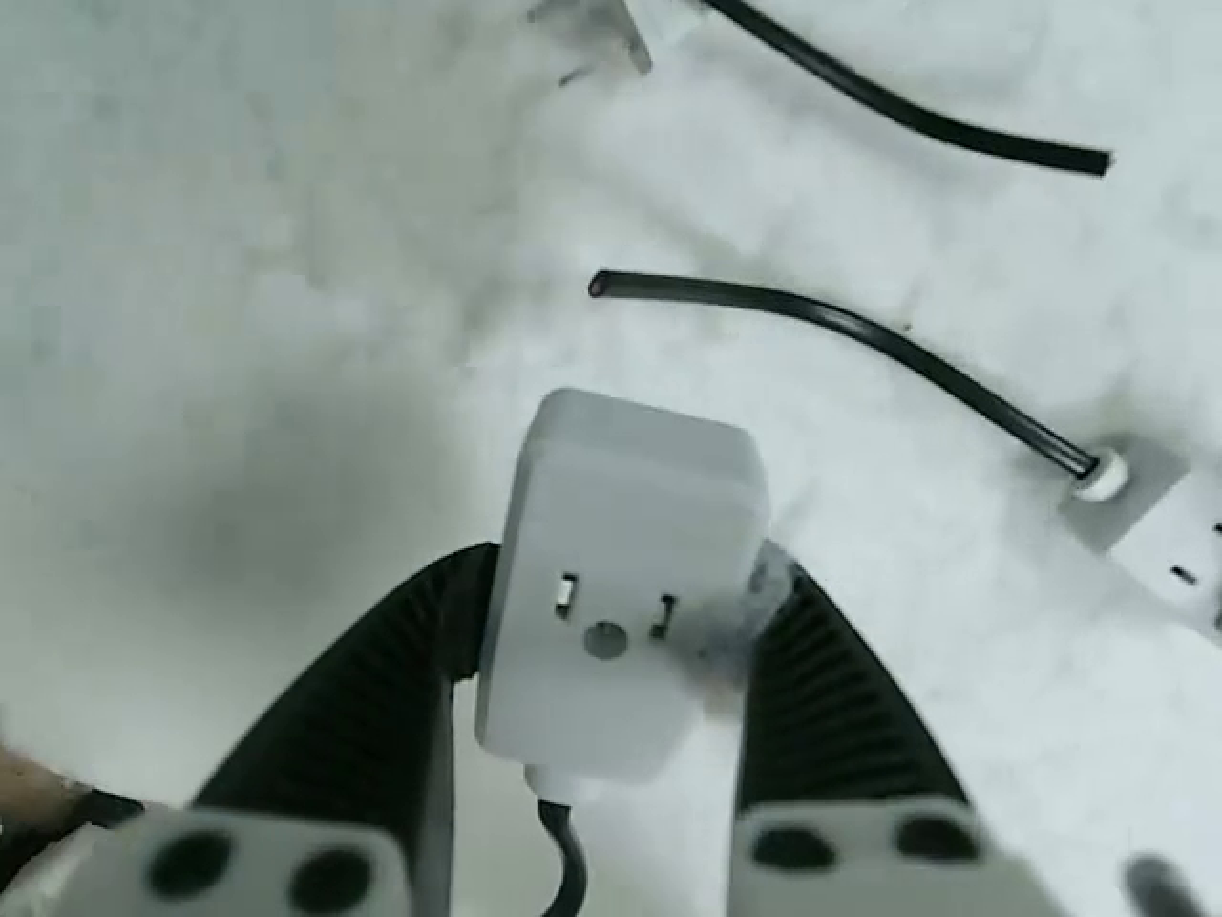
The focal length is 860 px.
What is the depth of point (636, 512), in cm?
10.8
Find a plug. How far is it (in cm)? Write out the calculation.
Location: (638, 505)
Opposite edges: (496, 581), (706, 627)
Span in the image = sqrt((706 - 496)^2 + (627 - 581)^2) = 215 px
Physical span: about 2.9 cm
Distance from the camera = focal length * physical span / span in the image = 860 * 2.9 / 215 = 11.6 cm
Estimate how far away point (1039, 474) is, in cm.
19.6
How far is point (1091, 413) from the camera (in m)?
0.190
